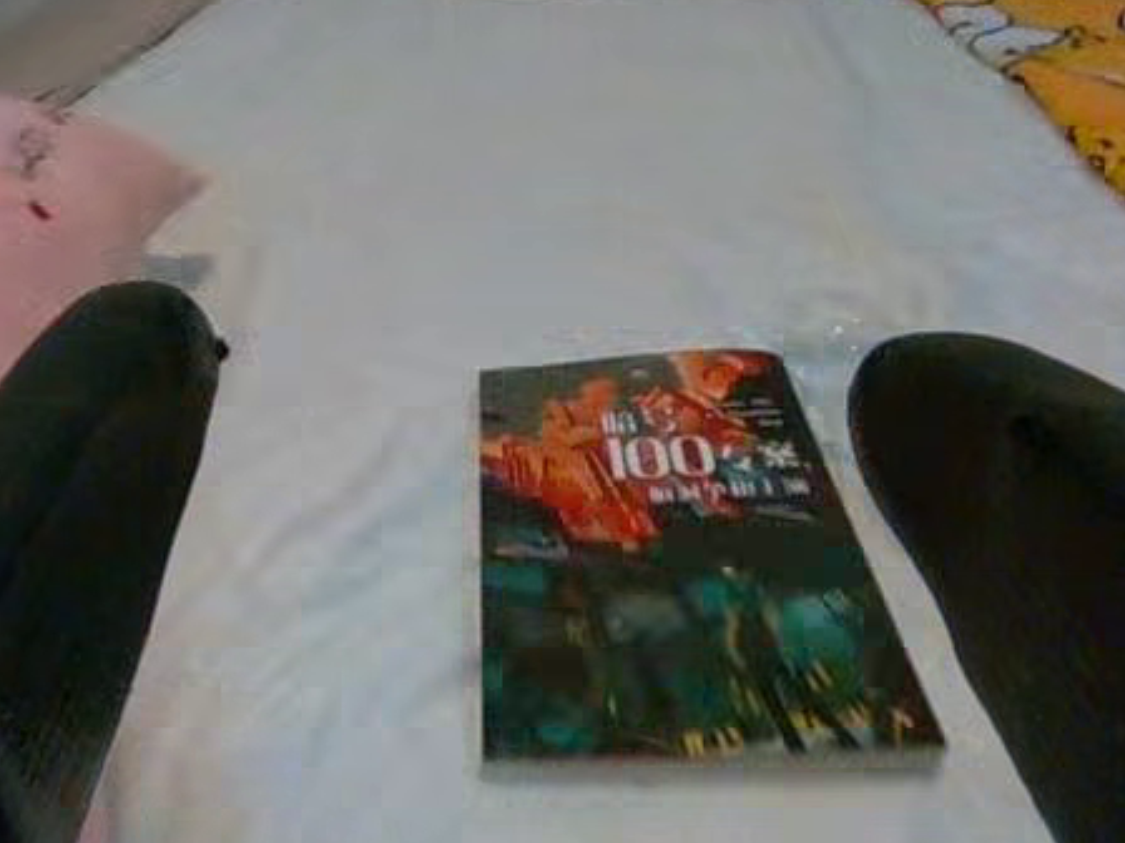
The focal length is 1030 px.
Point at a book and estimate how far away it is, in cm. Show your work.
Pixel: (684, 553)
Edge pixels: (482, 561), (866, 558)
Apparent span = √((866 - 482)² + (561 - 558)²) = 384 px
True span ≈ 14.6 cm
Distance from the camera = focal length · true span / apparent span = 1030 · 14.6 / 384 = 39.2 cm
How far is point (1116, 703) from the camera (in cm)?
7.0
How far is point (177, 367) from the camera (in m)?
0.094
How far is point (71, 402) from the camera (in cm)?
7.6
